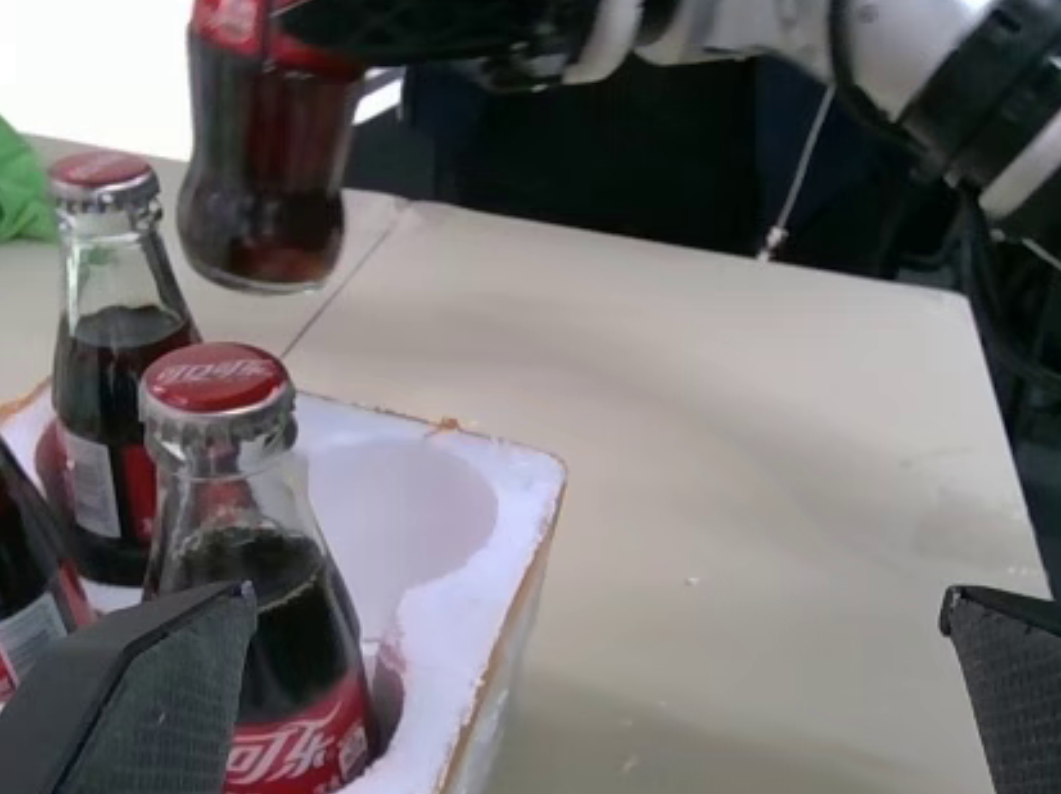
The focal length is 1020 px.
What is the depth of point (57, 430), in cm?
29.5
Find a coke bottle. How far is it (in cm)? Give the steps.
Pixel: (260, 204)
Edges: (193, 97), (352, 109)
Apparent size = √((352 - 193)² + (109 - 97)²) = 159 px
Real size ≈ 4.9 cm
Depth = focal length × real size / apparent size = 1020 × 4.9 / 159 = 31.4 cm
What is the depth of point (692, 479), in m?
0.491
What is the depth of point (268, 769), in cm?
22.2
